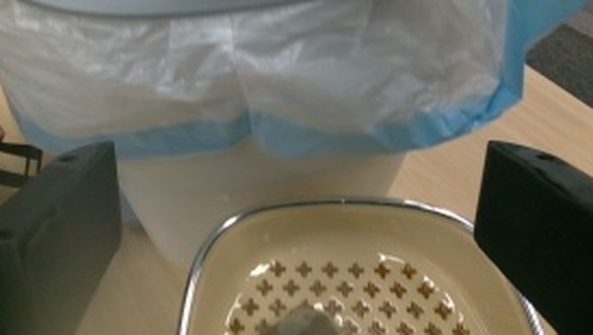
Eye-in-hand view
The basket at <362, 305> sits 226 mm from the camera.
Relative to the camera, point <98, 119> is deeper than the bin at <232, 61> by 22 mm.
In camera coordinates, point <61, 143> has a depth of 178 mm.
